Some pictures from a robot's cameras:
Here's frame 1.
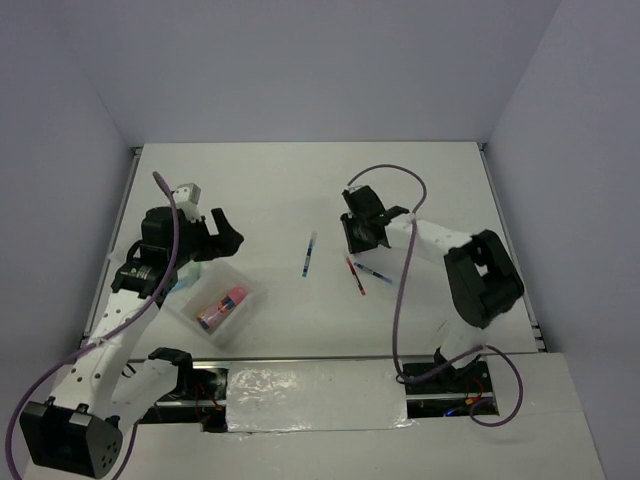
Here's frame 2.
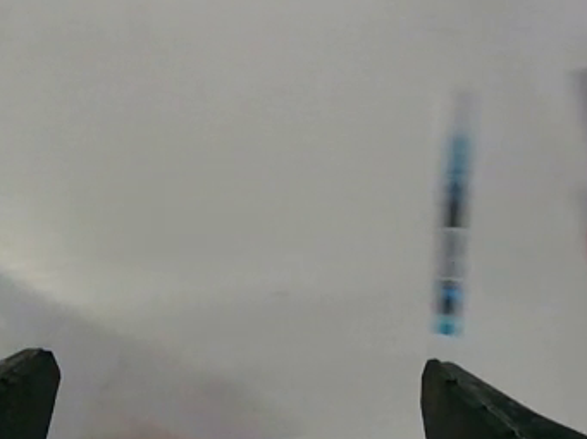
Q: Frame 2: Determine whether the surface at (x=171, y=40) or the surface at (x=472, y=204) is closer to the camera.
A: the surface at (x=171, y=40)
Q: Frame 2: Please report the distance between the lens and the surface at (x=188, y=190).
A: 34.1 centimeters
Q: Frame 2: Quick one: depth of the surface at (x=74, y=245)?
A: 31.2 centimeters
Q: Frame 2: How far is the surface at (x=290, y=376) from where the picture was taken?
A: 34.6 centimeters
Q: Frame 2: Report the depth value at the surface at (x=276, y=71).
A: 37.6 centimeters
